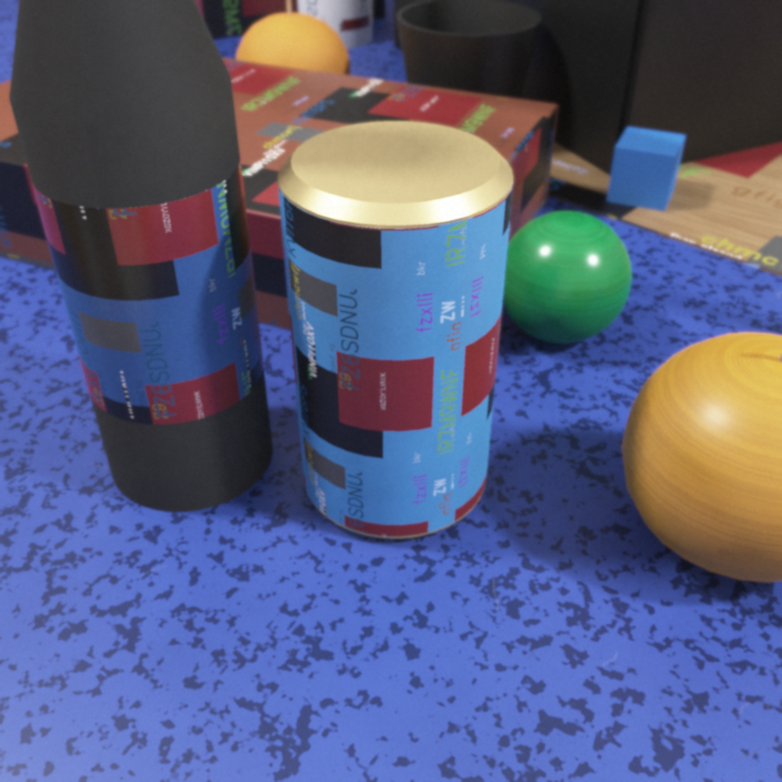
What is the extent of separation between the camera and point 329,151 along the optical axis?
0.795ft

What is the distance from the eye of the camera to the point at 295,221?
229 millimetres

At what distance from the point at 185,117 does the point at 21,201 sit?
229 mm

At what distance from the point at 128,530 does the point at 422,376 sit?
0.398ft

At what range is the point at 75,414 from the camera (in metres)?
0.343

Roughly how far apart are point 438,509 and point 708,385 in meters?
0.092

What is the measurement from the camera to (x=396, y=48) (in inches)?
29.14

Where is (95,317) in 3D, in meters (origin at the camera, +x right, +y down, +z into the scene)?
(-0.087, -0.022, 0.253)

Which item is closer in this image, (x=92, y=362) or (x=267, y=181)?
(x=92, y=362)

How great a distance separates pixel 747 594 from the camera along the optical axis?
0.270 meters

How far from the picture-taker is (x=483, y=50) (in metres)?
0.494

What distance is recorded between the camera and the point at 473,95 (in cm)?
47.6

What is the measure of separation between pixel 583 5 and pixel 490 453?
1.039ft

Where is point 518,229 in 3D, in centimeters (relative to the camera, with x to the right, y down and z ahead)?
(6.7, -8.5, 44.9)

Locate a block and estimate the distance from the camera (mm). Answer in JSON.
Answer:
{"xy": [645, 168], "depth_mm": 473}

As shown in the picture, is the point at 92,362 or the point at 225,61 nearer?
the point at 92,362

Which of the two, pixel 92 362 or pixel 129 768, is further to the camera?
pixel 92 362

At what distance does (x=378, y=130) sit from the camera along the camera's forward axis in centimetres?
25.5

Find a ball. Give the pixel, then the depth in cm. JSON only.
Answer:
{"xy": [565, 277], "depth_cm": 34.4}
